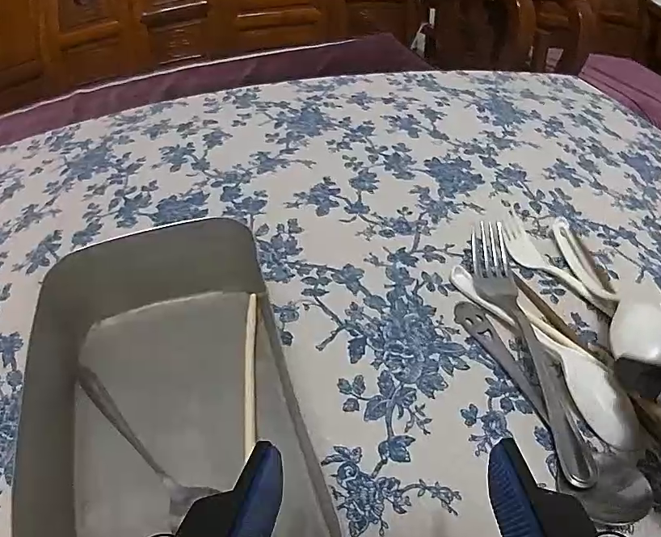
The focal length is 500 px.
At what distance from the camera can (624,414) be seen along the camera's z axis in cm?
21.6

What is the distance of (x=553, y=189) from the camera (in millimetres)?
401

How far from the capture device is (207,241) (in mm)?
279

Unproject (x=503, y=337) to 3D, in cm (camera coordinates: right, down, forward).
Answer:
(9.9, 3.9, 27.2)

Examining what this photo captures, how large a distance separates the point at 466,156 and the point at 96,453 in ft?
1.272

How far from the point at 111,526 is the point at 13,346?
0.506 ft

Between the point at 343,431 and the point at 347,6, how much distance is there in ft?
3.870

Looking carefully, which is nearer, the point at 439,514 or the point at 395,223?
the point at 439,514

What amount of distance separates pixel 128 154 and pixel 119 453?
346mm

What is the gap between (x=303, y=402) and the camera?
0.243m

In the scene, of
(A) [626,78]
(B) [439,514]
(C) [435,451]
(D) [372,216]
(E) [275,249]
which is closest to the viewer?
(B) [439,514]

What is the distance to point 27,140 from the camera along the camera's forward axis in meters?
0.546

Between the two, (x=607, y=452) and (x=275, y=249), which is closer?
(x=607, y=452)

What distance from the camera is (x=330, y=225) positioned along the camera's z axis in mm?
360

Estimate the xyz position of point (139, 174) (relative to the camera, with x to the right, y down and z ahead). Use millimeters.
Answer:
(-180, -92, 439)

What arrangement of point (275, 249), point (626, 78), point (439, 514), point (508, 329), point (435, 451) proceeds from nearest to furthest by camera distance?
1. point (439, 514)
2. point (435, 451)
3. point (508, 329)
4. point (275, 249)
5. point (626, 78)

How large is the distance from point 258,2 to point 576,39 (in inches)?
29.45

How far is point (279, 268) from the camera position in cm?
32.4

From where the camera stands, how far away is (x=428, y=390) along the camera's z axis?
0.246 metres

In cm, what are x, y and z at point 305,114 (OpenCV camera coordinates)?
(-3.0, -16.8, 52.4)

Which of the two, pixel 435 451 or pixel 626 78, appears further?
pixel 626 78

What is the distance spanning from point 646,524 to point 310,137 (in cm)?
42.4

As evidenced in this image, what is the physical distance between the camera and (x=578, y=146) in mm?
475
